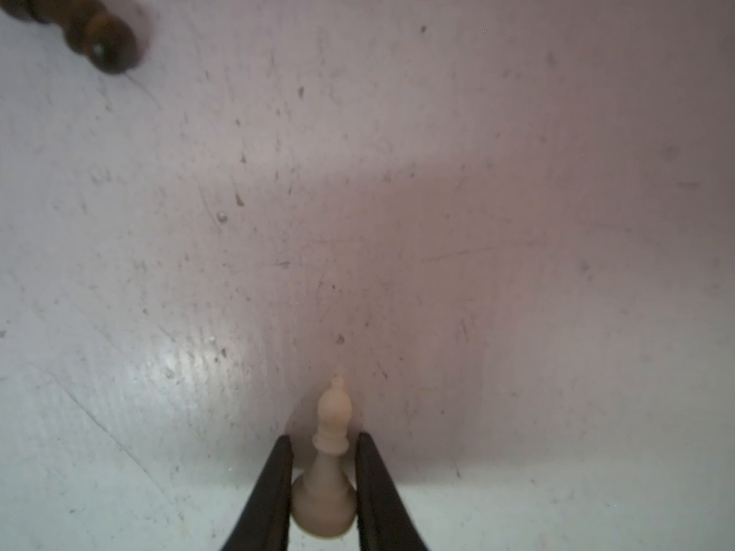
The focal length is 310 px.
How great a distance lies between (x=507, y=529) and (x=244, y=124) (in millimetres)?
149

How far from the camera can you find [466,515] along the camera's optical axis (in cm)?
11.3

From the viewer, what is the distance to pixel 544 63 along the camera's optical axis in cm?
8.1

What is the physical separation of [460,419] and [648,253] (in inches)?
2.70

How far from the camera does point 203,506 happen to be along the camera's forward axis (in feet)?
0.32

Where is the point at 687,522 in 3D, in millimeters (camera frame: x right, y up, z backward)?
(109, -79, -124)

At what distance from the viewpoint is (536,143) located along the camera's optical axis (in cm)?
8.5

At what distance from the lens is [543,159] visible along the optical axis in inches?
3.40

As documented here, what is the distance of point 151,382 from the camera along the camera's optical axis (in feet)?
0.28

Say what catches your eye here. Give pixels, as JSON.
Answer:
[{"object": "cream bishop", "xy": [324, 491]}]

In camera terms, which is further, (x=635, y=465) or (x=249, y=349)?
(x=635, y=465)

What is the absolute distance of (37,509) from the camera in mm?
89

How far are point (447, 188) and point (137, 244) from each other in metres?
0.08

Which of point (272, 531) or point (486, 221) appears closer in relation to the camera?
point (272, 531)

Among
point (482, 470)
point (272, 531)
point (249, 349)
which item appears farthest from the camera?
point (482, 470)

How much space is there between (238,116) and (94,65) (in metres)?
0.03

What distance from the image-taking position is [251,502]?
6.5 cm

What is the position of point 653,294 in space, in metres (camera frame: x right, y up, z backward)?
(0.080, -0.005, -0.100)
